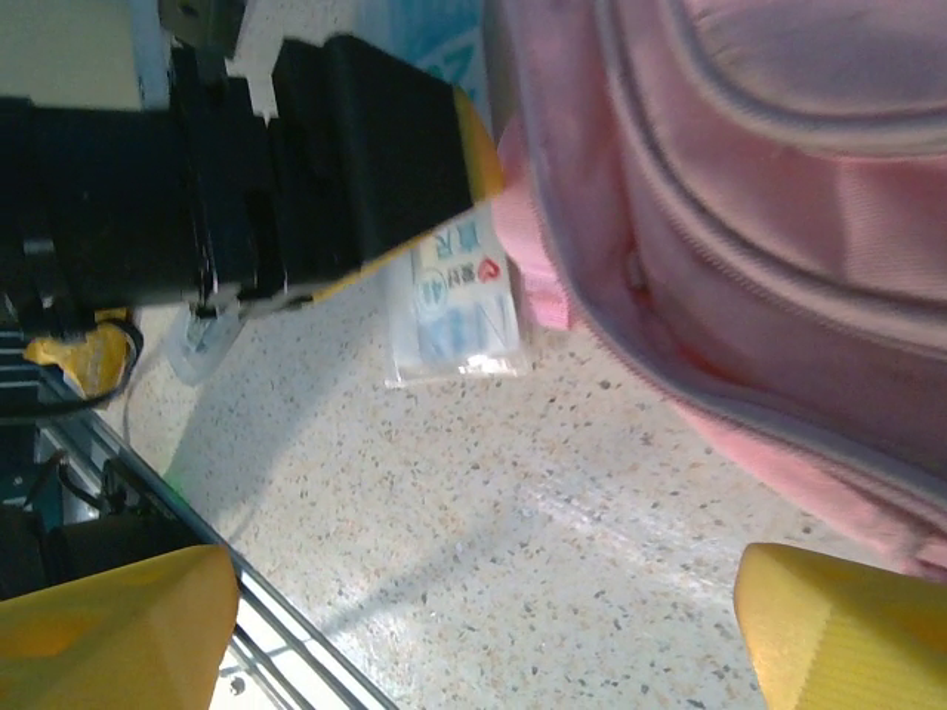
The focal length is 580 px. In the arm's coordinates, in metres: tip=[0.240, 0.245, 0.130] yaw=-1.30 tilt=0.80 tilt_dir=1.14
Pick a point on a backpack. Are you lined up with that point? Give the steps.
Backpack: at (725, 198)
Going straight down, the gripper lands at: (711, 471)
Error right in the picture: about 0.024 m
Error up in the picture: about 0.068 m
Picture right, in the arm's axes = (cos(yaw), sin(yaw)) = (cos(-1.30), sin(-1.30)) = (0.267, -0.964)
Picture up, in the arm's axes = (-sin(yaw), cos(yaw)) = (0.964, 0.267)
Move = error right * picture right + error up * picture up = 0.024 * (0.267, -0.964) + 0.068 * (0.964, 0.267) = (0.072, -0.005) m
Goal = tip + move = (0.240, 0.245) + (0.072, -0.005) = (0.312, 0.240) m
Length of the move = sqrt(0.072^2 + (-0.005)^2) = 0.072 m
Lined up (within 0.02 m)? 0.072 >= 0.02, so no
